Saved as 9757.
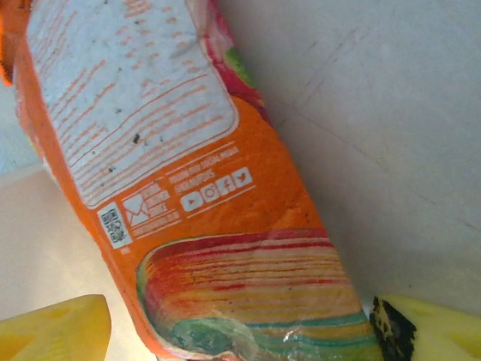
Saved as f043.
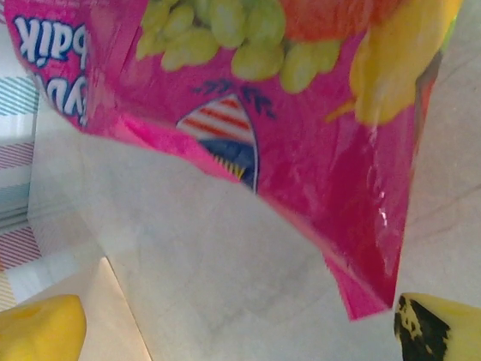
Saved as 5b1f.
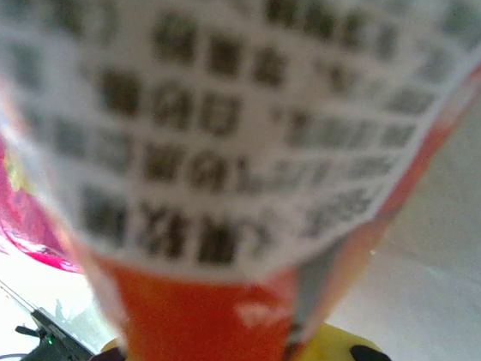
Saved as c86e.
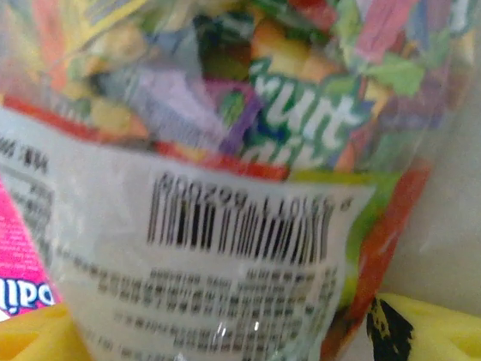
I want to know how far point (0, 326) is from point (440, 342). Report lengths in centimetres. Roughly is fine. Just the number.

9

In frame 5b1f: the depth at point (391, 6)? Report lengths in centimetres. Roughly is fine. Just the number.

7

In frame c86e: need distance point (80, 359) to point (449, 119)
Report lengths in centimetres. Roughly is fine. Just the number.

10

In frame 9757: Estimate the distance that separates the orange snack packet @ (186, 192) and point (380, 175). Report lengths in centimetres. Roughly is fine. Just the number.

5

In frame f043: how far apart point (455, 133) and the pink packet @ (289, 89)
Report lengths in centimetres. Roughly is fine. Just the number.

6

